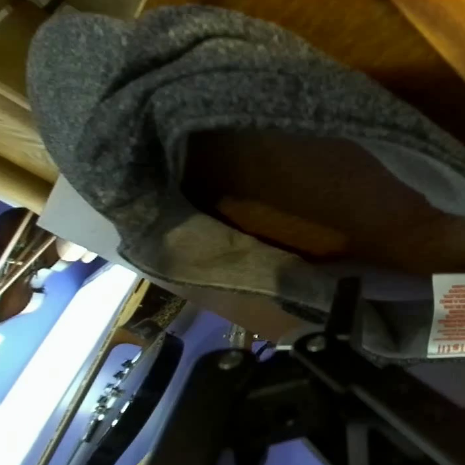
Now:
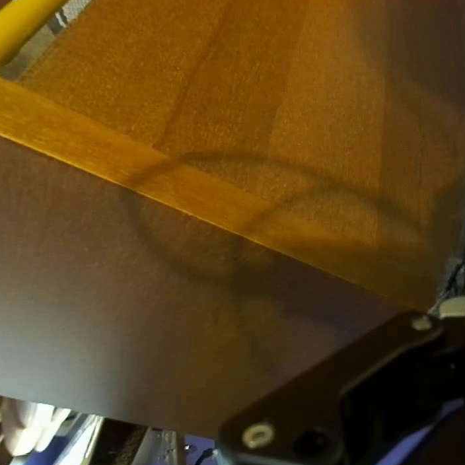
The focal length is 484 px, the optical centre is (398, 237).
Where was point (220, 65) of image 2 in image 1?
out of view
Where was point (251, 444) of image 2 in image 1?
on the gripper
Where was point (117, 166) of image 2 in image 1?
out of view
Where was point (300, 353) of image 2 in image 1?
out of view
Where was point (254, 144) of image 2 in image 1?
out of view
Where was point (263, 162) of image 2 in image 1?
out of view
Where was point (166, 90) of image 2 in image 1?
out of view
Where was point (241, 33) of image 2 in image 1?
out of view
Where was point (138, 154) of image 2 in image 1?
out of view
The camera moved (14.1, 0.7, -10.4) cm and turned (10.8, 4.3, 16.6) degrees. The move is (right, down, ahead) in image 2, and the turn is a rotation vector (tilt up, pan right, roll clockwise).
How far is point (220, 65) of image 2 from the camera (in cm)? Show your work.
Match in image 1: out of view, so can't triangulate
Estimated depth ~ 34.1 cm
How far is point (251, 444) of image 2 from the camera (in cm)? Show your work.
Match in image 1: it moves with the camera, so can't triangulate
Estimated depth ~ 8.3 cm
